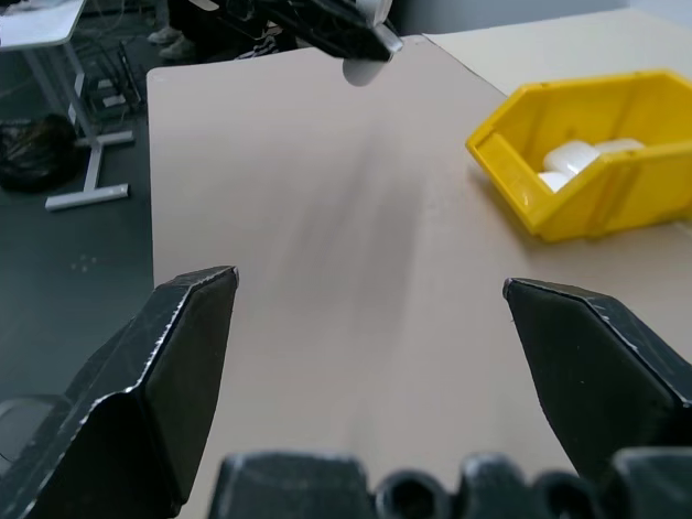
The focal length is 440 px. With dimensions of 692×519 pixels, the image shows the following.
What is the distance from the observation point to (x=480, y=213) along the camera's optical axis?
333 mm

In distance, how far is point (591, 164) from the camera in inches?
10.21

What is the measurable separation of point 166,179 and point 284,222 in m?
0.12

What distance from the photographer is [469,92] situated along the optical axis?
0.49 meters

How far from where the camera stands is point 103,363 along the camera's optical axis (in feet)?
0.20

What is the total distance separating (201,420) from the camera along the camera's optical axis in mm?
74

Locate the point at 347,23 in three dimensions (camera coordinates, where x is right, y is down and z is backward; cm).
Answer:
(0.1, -11.3, -20.8)

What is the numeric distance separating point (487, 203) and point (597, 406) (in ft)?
0.95

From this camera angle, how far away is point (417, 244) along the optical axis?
311 mm

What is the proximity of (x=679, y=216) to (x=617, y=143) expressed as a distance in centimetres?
7.7

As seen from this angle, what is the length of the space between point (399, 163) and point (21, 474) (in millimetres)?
358

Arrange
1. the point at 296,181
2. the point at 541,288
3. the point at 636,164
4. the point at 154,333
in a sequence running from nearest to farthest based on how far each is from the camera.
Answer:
the point at 154,333, the point at 541,288, the point at 636,164, the point at 296,181

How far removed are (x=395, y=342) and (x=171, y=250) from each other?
173 mm

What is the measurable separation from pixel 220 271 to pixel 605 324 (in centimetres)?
7.1

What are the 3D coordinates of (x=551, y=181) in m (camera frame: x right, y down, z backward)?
(0.150, -0.057, -0.318)

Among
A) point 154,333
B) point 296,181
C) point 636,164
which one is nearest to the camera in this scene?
point 154,333

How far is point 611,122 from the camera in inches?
14.17

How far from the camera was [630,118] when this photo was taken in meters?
0.36

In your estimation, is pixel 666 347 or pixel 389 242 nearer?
pixel 666 347

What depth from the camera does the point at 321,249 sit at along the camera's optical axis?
1.011ft

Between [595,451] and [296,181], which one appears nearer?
[595,451]

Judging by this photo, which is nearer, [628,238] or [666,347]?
[666,347]

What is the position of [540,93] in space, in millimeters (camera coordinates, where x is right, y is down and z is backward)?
(145, -125, -326)
